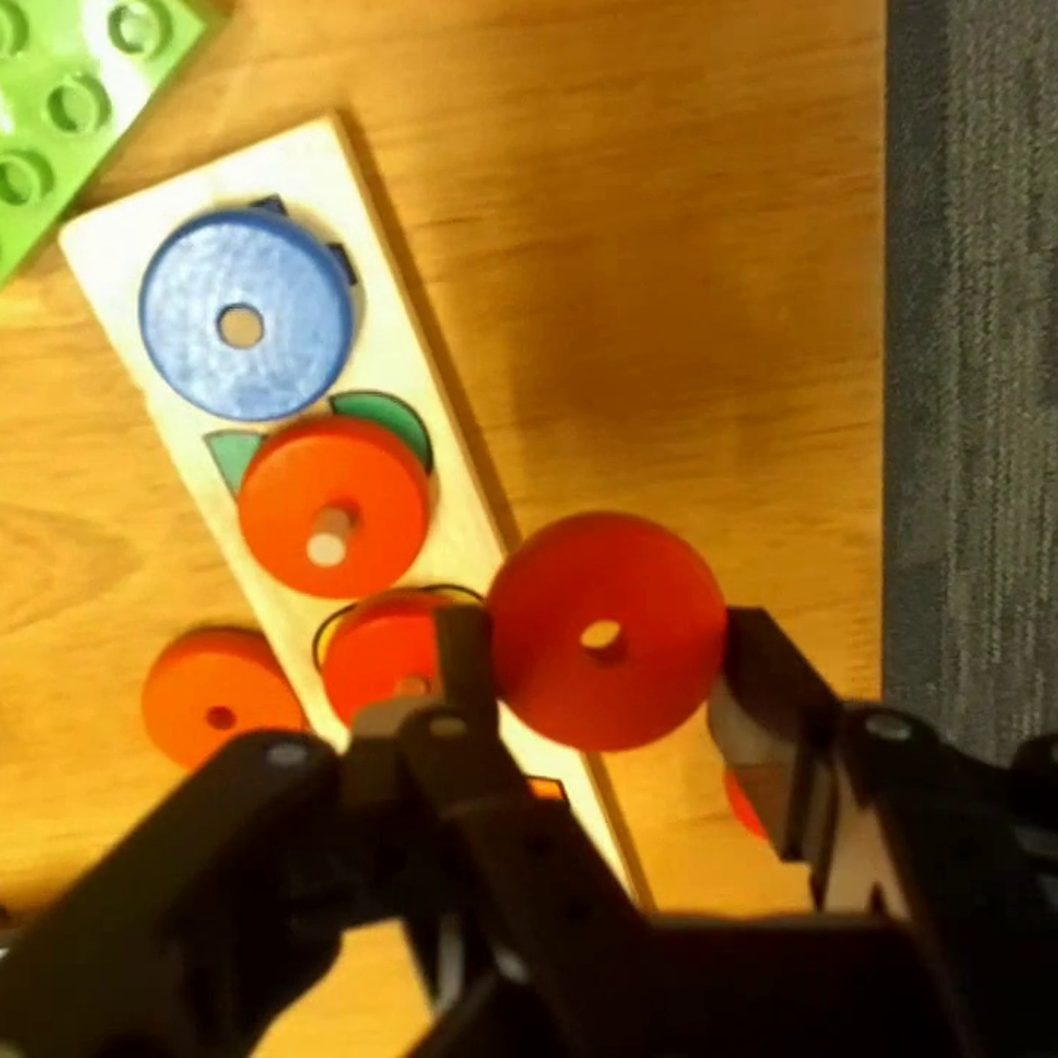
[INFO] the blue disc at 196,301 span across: 4 cm
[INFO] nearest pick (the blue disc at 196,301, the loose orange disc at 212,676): The blue disc
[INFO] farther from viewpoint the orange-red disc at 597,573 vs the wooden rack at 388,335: The wooden rack
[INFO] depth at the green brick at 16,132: 17 cm
